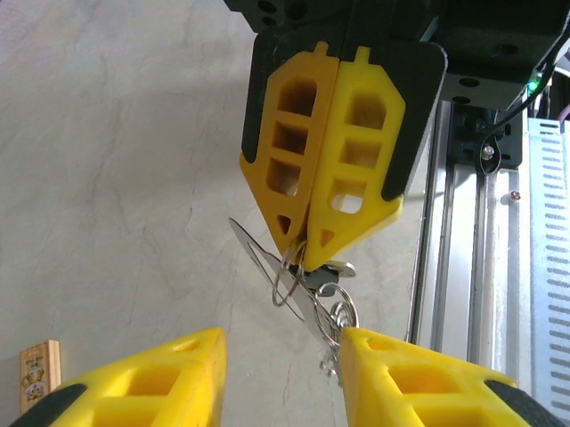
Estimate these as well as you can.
**camera to the surface at <268, 358> distance pls
(in inches)**
12.1 inches

**Can you see the table?**
yes

